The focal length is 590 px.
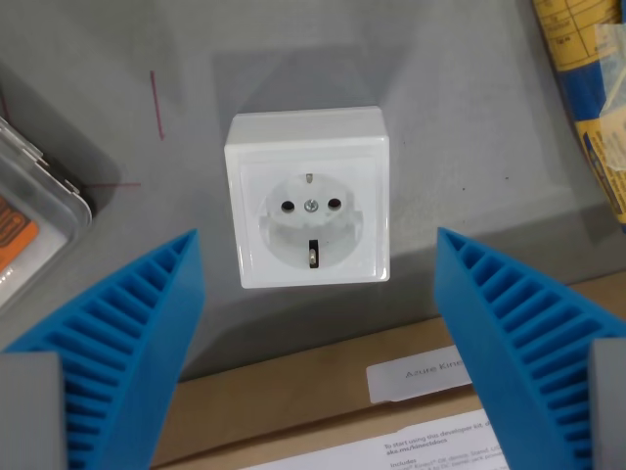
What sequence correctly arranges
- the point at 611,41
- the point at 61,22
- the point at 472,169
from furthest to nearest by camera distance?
the point at 472,169
the point at 61,22
the point at 611,41

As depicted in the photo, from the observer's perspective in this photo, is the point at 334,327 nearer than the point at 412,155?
No

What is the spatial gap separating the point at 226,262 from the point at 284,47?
0.344 feet

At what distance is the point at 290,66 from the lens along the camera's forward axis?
0.247 m

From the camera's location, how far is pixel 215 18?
0.783 ft

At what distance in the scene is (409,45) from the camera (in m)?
0.245

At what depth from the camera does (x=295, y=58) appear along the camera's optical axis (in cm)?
24.6

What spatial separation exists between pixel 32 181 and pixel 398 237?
0.535 ft

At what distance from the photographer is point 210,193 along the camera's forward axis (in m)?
0.272

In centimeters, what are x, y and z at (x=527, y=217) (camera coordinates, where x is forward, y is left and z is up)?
(28.0, -9.9, 1.1)

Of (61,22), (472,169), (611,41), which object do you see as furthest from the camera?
(472,169)

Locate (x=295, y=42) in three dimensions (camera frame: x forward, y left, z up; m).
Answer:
(0.243, 0.008, 0.081)

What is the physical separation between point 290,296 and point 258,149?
0.336 feet

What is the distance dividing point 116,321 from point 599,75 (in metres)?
0.198

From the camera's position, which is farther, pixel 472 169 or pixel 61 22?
pixel 472 169

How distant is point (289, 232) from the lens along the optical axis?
24.2cm

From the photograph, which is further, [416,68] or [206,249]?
[206,249]

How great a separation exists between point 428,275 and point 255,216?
10.6 centimetres

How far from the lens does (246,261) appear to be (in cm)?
23.4

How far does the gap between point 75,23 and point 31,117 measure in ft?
0.151

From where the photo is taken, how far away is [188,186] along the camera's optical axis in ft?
0.886

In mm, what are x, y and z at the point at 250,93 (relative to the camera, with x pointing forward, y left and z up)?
(252, 28, 63)

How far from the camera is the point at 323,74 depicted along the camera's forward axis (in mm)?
249
